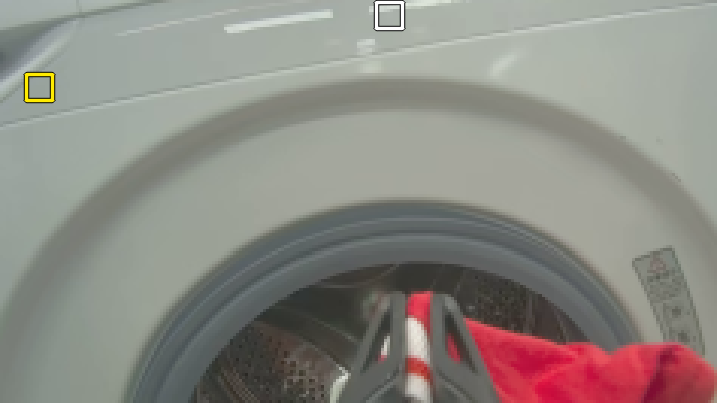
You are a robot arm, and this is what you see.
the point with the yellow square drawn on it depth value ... 7.9 inches
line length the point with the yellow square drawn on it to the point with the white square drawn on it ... 6.1 inches
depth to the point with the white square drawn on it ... 7.8 inches
